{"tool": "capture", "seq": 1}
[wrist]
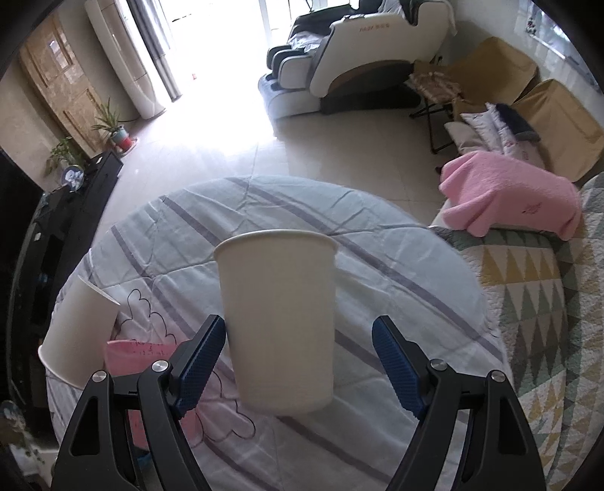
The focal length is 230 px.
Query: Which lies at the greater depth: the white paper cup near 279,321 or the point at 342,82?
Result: point at 342,82
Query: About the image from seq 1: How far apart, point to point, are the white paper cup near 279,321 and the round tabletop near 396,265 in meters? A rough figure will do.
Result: 0.10
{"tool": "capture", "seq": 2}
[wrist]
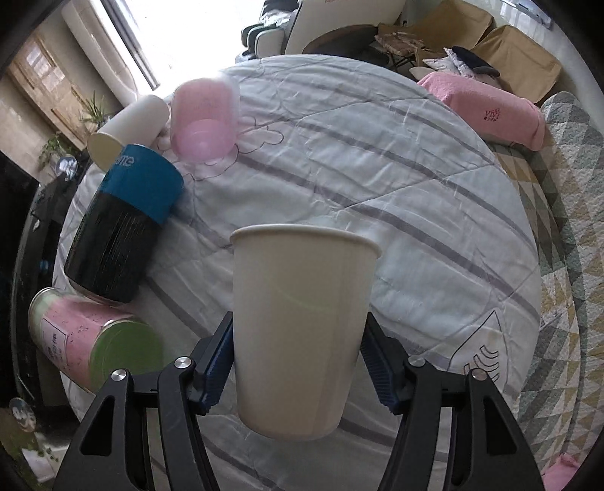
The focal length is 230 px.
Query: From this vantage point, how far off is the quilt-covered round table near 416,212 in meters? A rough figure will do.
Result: 0.15
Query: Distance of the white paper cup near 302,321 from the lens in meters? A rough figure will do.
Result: 0.08
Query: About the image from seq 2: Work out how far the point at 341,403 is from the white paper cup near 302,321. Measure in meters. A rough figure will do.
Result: 0.05
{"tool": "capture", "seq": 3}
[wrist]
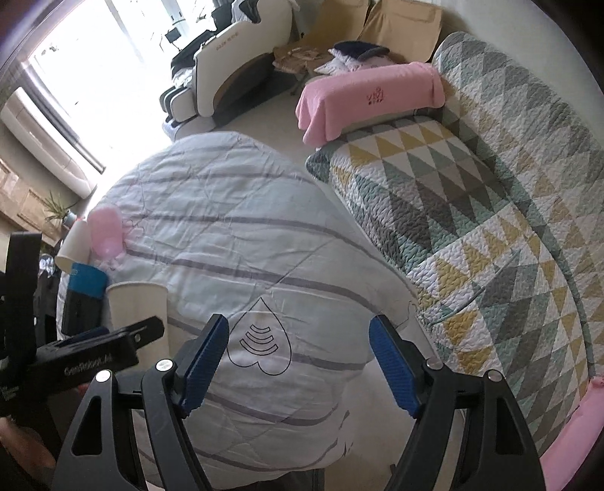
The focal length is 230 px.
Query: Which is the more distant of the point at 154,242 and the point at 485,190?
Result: point at 485,190
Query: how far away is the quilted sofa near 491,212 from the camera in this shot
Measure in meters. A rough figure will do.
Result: 0.55
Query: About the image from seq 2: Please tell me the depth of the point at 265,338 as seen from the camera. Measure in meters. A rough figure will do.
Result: 0.08
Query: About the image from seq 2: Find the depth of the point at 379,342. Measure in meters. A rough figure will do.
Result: 0.09
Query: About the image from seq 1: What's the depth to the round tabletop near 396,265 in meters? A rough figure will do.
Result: 0.16
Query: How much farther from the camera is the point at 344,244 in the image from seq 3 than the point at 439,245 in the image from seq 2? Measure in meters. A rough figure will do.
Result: 0.10
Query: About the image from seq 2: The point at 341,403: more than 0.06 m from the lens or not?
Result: Yes.
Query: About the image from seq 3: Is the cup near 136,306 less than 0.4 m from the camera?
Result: Yes.
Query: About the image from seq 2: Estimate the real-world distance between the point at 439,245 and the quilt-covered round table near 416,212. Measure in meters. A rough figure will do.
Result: 0.03
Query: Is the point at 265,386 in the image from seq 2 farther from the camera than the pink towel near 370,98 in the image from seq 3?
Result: No.
